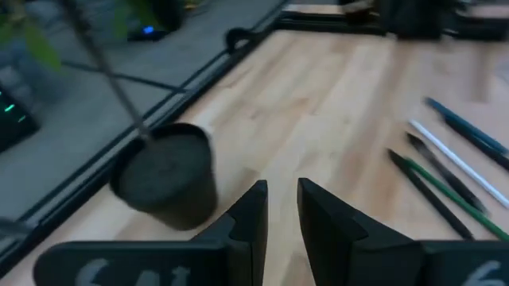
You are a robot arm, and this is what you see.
Input: If an object at the centre and the black pencil @ <455, 222> were listed from left to right, would the black pencil @ <455, 222> be listed after or before the centre object?
Output: after
Input: Which thirds line could the green pencil @ <451, 195> reach without crossing the centre of the frame: right or left?
Output: right
Input: I want a half-size crop that includes the green pencil @ <451, 195>. Which half do I discard, left or right?
Output: left
